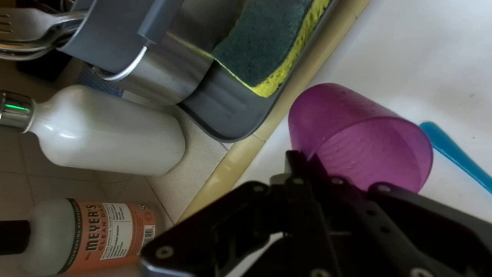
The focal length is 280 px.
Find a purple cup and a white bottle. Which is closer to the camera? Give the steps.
Purple cup: at (334, 112), depth ≈ 16.3 cm
White bottle: at (112, 131), depth ≈ 25.9 cm
Depths: 16.3 < 25.9
Closer: purple cup
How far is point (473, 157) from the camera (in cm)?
32.3
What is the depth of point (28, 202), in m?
0.322
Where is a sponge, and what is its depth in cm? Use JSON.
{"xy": [265, 42], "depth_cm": 21.6}
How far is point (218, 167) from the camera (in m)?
0.308
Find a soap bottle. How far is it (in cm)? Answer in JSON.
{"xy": [112, 231], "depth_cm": 27.2}
